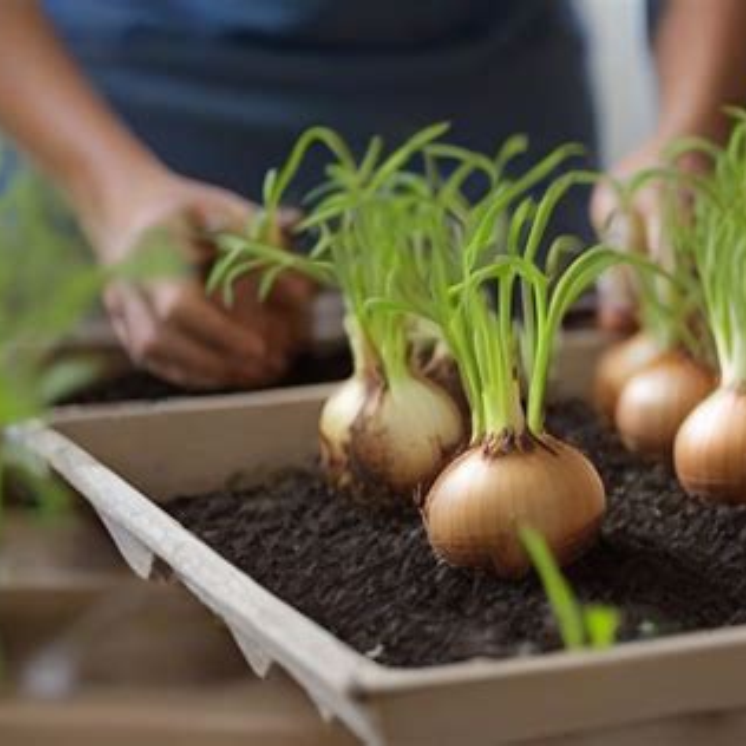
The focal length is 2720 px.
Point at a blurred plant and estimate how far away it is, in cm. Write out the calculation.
Position in the image: (567, 605)
Opposite edges: (520, 529), (605, 648)
Span in pixels = √((605 − 520)² + (648 − 529)²) = 146 px
Physical span ≈ 5.2 cm
Depth = focal length × physical span / span in pixels = 2720 × 5.2 / 146 = 96.9 cm
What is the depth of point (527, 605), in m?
1.100
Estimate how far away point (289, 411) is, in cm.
142.3
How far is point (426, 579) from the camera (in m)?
1.141
